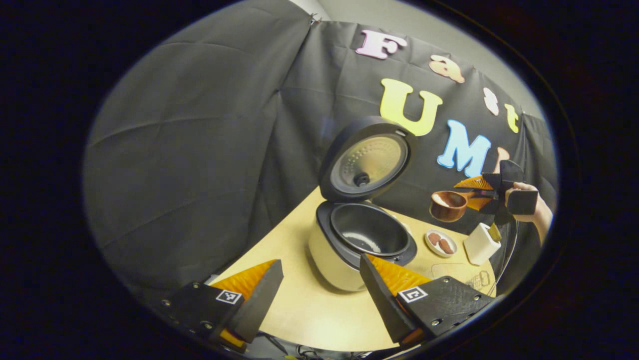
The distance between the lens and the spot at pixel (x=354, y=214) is 47.5 cm.
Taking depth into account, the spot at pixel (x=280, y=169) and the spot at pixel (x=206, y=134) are 49.9 cm apart.
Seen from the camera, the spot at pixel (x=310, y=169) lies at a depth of 89.8 cm.
